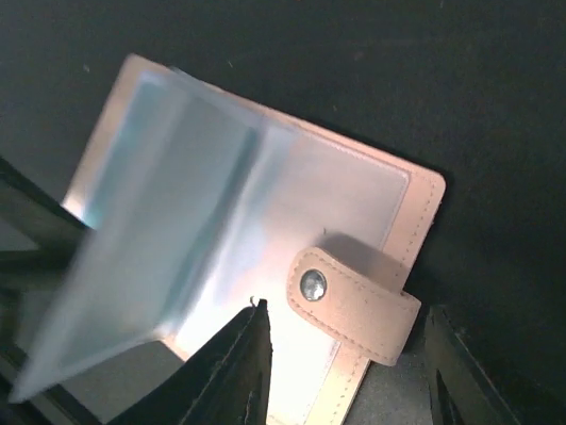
Starting from the centre of the picture, which direction leads toward the tan leather at pixel <372, 317>, right or left?
right
A person stands in front of the camera, facing it. Which of their hands, left or right, is farther from the tan leather at pixel <372, 317>?
right
